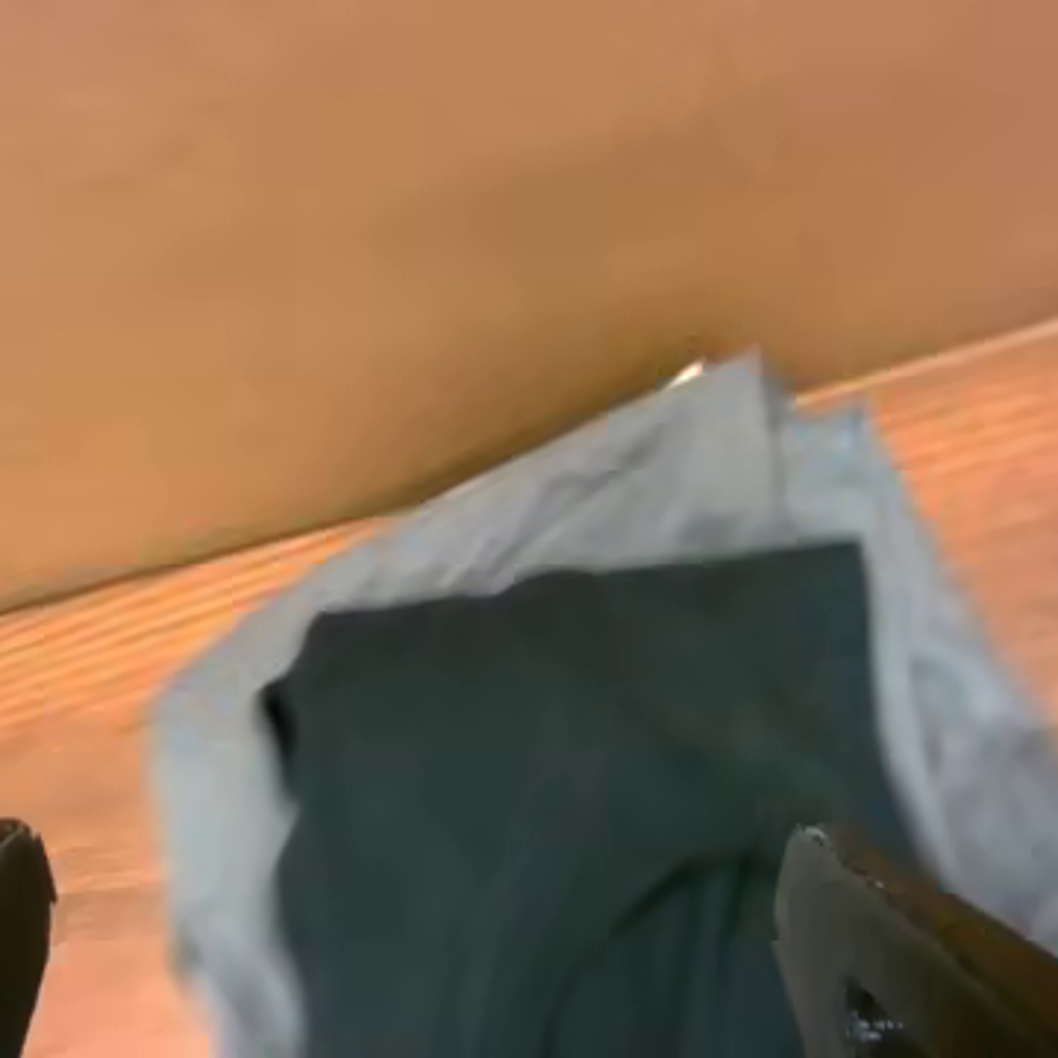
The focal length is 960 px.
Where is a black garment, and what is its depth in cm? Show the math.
Position in the image: (598, 794)
Opposite edges: (283, 853), (891, 791)
Span in pixels = sqrt((891 - 283)**2 + (853 - 791)**2) = 611 px
True span ~ 18.8 cm
Distance from the camera = focal length * true span / span in pixels = 960 * 18.8 / 611 = 29.5 cm
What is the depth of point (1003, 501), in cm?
40.8
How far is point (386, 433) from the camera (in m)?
0.446
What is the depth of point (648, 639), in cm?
29.9
